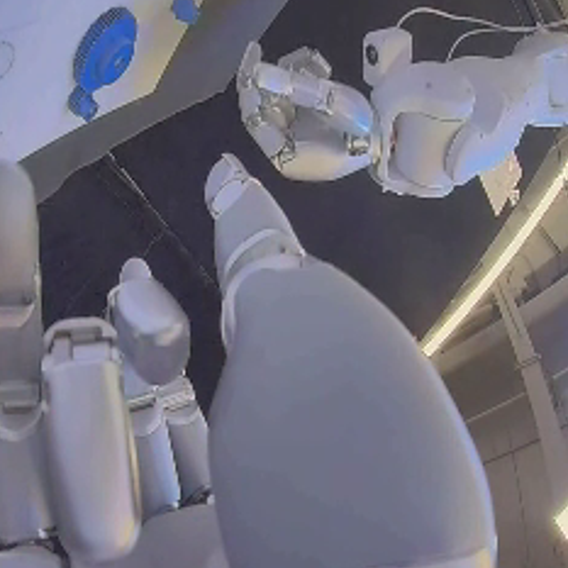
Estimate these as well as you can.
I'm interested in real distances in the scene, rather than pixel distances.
Prompt: Determine the distance from pixel (x=193, y=237) to pixel (x=381, y=242).
Response: That's roughly 608 mm.

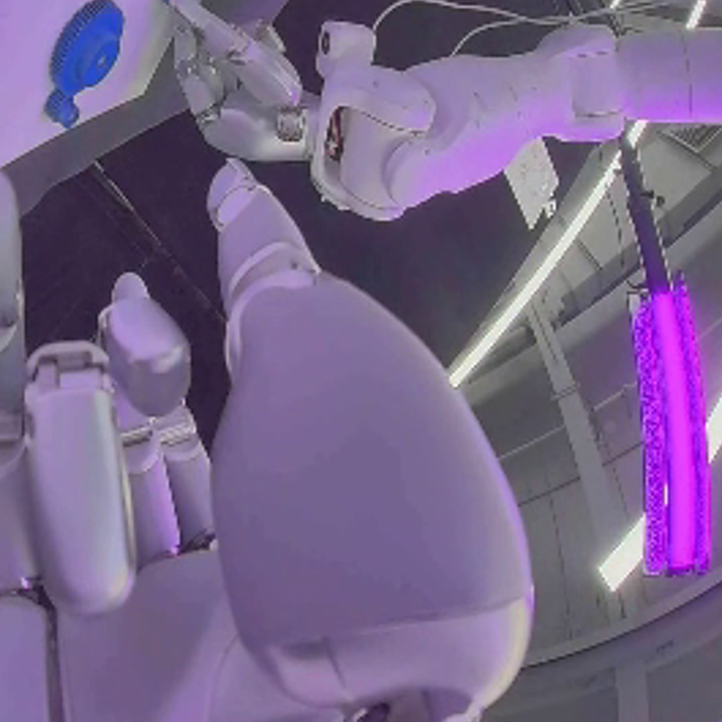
Prompt: Determine the distance from pixel (x=276, y=178) to pixel (x=516, y=434).
Response: That's roughly 2684 mm.

